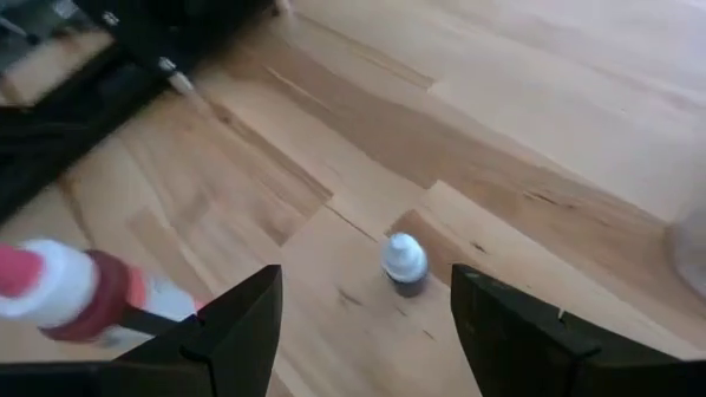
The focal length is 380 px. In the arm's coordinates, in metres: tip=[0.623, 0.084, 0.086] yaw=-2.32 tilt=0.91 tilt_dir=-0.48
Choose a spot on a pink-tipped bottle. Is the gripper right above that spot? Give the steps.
Pink-tipped bottle: pixel (64, 288)
Going straight down, the gripper lands at: (413, 333)
Error right in the picture ≈ -0.098 m
Error up in the picture ≈ 0.001 m
Picture right, in the arm's axes = (cos(yaw), sin(yaw)) = (cos(-2.32), sin(-2.32)) = (-0.681, -0.732)
Picture up, in the arm's axes = (-sin(yaw), cos(yaw)) = (0.732, -0.681)
Move = error right × picture right + error up × picture up = -0.098 × (-0.681, -0.732) + 0.001 × (0.732, -0.681) = (0.067, 0.071) m
New position = tip + move = (0.623, 0.084) + (0.067, 0.071) = (0.690, 0.155) m
Distance to move = √(0.067² + 0.071²) = 0.098 m
Lined up (within 0.02 m)? 0.098 ≥ 0.02, so no
